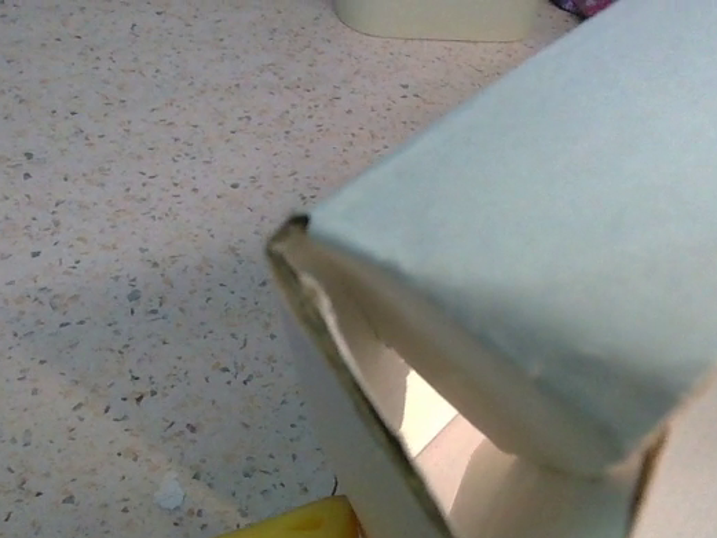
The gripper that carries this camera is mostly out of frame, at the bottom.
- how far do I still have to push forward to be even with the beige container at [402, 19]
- 26.5 cm
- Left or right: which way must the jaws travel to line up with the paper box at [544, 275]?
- Right
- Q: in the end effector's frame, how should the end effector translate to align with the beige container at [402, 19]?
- Left by 0.7 cm, then up by 9.1 cm
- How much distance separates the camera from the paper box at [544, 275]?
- 5.6 cm
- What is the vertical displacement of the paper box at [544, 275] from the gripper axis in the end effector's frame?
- Up by 5.2 cm
